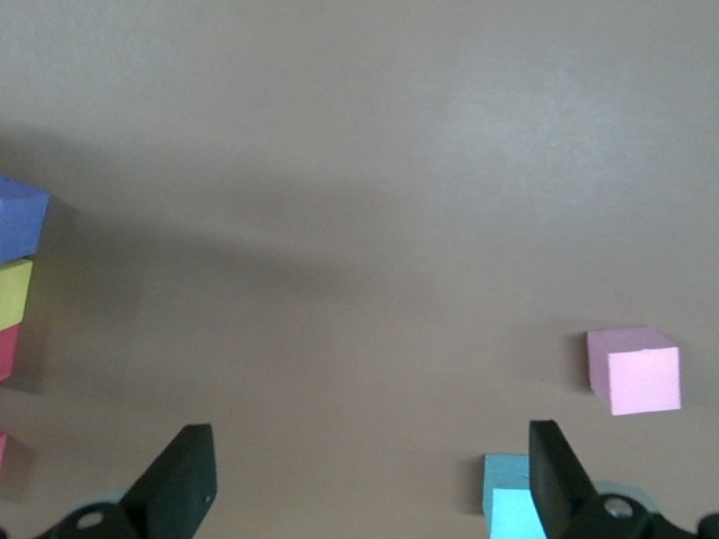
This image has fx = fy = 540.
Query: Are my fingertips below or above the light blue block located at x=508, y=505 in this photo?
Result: above
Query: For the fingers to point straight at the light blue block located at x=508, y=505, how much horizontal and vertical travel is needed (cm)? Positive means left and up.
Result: (-10.4, -22.3)
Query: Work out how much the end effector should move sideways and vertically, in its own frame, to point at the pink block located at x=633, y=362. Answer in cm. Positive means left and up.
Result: (-20.8, -8.5)
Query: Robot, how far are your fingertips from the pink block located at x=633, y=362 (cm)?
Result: 36.5
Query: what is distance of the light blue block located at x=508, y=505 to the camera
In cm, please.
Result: 48.4
